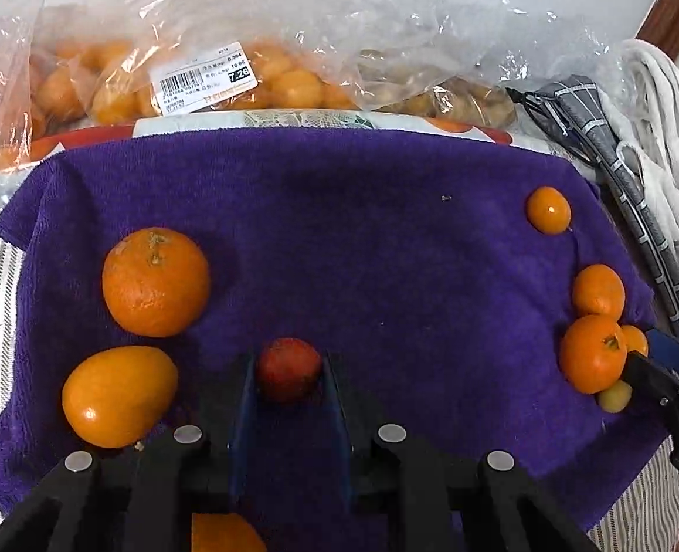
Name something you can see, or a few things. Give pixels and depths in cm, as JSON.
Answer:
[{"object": "small red round fruit", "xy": [288, 369], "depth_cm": 11.3}, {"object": "lone small orange", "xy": [549, 210], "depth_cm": 20.5}, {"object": "price label", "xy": [206, 83], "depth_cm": 17.1}, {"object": "smooth oval orange fruit", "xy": [119, 396], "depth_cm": 8.8}, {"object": "stem scar", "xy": [156, 240], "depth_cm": 11.3}, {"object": "purple terry towel", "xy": [352, 230], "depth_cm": 17.2}]

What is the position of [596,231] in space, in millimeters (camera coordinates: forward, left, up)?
(211, -187, 31)

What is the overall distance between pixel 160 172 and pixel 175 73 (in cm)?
8.1

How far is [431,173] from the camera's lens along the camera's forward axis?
192mm

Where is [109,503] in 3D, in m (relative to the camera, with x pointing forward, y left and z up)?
(0.055, 0.048, -0.050)

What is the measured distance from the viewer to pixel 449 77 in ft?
0.743

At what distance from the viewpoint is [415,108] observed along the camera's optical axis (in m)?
0.224

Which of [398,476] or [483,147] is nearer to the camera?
[398,476]

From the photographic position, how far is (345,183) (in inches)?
6.85

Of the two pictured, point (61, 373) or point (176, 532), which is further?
point (61, 373)

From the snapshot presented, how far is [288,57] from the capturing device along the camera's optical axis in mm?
186

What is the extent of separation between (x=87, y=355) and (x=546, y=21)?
0.360m

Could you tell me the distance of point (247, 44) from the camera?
17.8 centimetres

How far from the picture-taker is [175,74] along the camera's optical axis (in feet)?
0.545

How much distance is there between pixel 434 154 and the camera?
0.607 feet

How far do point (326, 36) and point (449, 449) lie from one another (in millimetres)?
235

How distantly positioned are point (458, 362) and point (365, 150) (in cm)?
10.9
